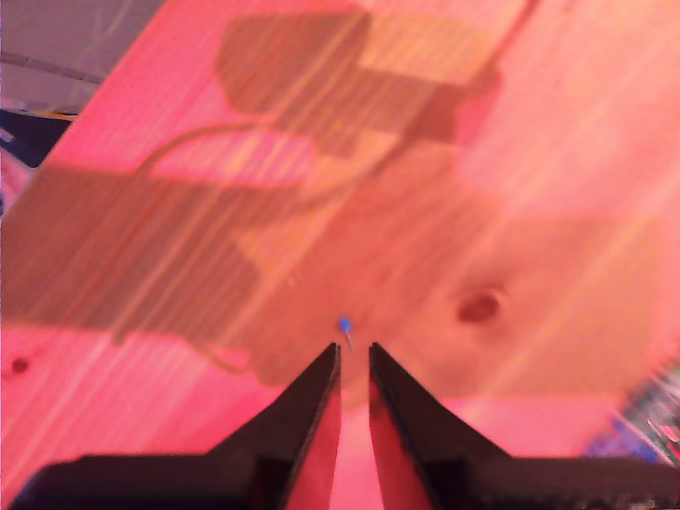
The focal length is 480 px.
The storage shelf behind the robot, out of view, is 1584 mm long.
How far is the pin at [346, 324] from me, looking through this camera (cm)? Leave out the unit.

17.7

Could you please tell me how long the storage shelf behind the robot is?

1584 mm

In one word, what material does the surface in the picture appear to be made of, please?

Wood

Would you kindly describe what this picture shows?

A dark two-fingered gripper points towards a small blue-headed pin on a reddish-lit wooden surface crossed by shadows.

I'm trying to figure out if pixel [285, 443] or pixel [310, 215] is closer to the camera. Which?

pixel [285, 443]

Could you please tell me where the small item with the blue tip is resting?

It is on the wooden surface, just beyond the tips of the gripper.

